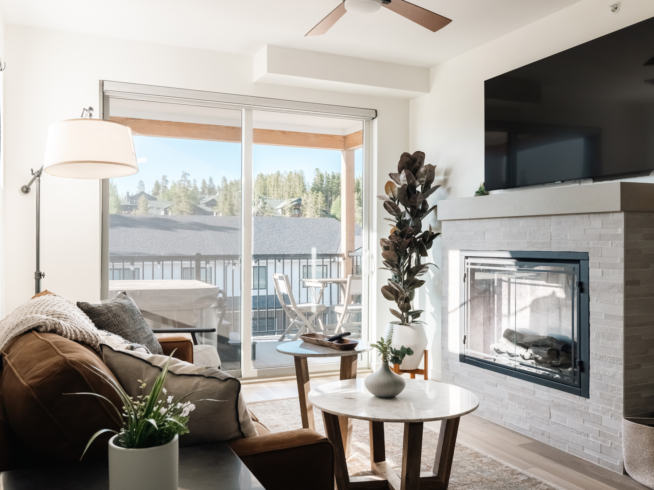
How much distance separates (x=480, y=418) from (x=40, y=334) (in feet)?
9.53

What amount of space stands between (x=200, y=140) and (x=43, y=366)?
335 centimetres

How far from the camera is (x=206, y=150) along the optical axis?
4.41 metres

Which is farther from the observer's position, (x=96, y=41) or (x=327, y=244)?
(x=327, y=244)

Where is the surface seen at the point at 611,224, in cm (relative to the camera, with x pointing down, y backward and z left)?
(-11, -283, -147)

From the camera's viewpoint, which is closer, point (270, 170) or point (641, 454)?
point (641, 454)

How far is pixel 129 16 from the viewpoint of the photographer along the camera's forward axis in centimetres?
365

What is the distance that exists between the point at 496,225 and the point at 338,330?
6.11ft

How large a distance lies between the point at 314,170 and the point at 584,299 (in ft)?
8.38

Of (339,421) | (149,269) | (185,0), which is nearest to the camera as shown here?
(339,421)

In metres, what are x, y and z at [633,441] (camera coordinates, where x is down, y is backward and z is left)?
(0.94, -2.63, -1.47)

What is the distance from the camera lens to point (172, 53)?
416 centimetres

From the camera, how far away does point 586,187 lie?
2959 mm

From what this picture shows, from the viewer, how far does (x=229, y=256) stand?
14.7 ft

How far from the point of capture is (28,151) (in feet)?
12.4

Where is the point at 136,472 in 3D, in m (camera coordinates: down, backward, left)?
(0.42, -1.00, 0.35)

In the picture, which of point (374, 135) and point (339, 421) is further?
point (374, 135)

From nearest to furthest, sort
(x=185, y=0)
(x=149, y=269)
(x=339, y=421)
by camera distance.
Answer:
(x=339, y=421) → (x=185, y=0) → (x=149, y=269)

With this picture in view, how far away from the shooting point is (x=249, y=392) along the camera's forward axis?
4.17 m

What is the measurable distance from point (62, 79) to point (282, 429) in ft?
9.37

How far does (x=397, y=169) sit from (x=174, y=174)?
1890 mm

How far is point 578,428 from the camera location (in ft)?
9.75

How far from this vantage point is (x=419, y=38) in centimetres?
405
